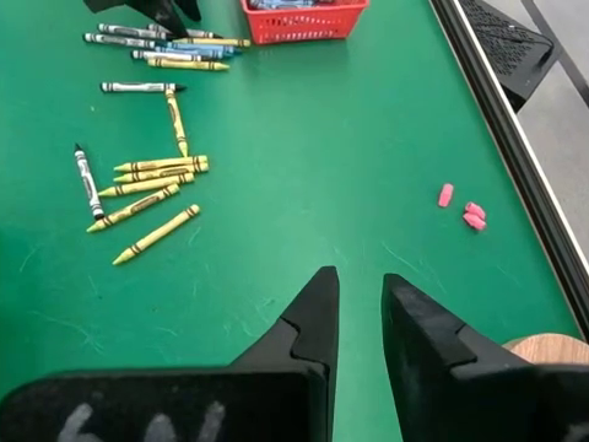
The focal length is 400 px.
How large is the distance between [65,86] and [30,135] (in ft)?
0.23

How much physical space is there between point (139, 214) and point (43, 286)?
10.0 centimetres

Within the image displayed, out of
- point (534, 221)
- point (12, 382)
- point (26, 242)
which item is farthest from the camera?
point (534, 221)

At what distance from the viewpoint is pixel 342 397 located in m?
0.34

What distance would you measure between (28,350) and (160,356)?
4.12 inches

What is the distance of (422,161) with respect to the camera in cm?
45.2

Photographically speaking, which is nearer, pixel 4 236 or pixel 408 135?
pixel 4 236

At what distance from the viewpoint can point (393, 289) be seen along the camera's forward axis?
9.2 centimetres

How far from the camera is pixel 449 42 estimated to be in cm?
54.2

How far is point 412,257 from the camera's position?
15.79 inches

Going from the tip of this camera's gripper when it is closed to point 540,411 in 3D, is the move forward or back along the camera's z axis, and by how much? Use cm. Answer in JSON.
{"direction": "back", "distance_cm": 7.0}

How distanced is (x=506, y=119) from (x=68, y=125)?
501mm

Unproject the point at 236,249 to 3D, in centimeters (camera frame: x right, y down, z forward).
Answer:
(-5.5, 2.8, 39.3)

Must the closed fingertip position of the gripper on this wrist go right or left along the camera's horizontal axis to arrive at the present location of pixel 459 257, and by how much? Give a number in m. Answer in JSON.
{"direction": "right", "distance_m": 0.153}

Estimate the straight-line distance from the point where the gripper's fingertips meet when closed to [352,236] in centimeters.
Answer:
30.1

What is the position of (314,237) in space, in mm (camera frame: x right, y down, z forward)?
(21, 17, 403)

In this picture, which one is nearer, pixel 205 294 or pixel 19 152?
pixel 205 294

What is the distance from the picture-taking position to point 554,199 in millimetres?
422

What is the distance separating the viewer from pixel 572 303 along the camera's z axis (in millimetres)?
387

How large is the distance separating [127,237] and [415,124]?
34.4 cm

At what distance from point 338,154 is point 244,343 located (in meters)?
0.23

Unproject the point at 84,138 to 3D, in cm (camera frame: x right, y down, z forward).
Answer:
(-21.9, -8.7, 43.1)

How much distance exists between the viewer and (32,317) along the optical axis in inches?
13.99

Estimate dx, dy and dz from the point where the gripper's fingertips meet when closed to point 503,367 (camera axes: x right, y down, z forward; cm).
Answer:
(1.1, 0.5, -5.1)

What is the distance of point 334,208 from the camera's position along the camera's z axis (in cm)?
41.9

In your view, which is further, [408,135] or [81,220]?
[408,135]

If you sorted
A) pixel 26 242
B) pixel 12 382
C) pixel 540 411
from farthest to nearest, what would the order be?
pixel 26 242, pixel 12 382, pixel 540 411
